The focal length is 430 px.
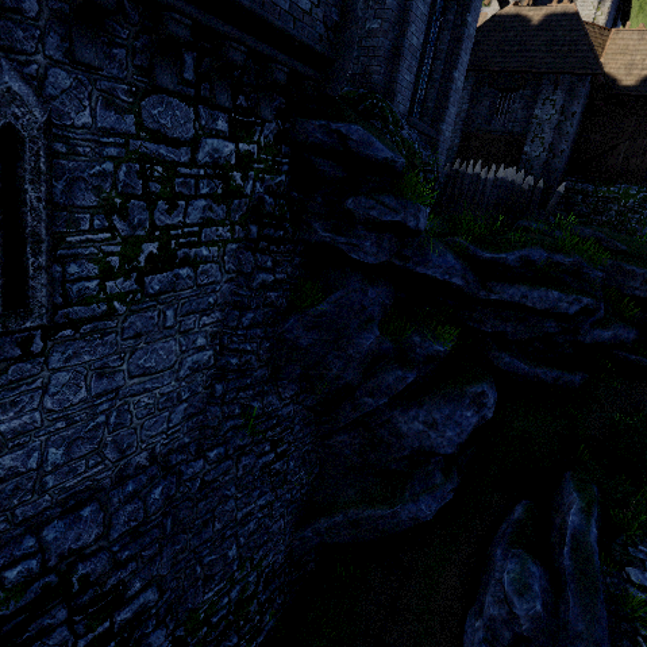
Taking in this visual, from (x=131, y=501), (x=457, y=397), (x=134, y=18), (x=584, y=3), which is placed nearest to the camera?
(x=134, y=18)

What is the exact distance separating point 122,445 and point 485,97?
20115 mm

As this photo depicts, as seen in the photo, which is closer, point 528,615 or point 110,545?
point 110,545

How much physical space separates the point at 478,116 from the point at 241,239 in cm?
1658

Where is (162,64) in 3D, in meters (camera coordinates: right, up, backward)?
(-2.03, 3.27, -5.26)

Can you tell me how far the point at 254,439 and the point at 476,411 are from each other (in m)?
5.84

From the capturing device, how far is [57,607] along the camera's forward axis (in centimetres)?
628

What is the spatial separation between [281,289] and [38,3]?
19.3ft

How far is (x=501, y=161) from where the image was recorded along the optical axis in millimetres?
19214

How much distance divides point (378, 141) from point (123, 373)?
20.0 ft

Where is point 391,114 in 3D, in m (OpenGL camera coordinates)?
(1.53, 4.80, -9.66)

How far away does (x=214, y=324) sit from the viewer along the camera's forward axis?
7785 millimetres

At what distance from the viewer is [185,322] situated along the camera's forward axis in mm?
7178

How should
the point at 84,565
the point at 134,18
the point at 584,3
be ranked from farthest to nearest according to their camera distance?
the point at 584,3, the point at 84,565, the point at 134,18

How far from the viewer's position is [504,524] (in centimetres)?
1197

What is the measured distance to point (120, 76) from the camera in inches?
196

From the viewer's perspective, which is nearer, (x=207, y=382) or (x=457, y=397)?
(x=207, y=382)

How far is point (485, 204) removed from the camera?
50.3 ft

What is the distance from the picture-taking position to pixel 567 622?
970 centimetres

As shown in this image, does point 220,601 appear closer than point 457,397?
Yes

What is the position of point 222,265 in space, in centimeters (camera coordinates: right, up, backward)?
(-177, 102, -746)

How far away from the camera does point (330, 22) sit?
7.16m

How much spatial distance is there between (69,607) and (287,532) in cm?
557
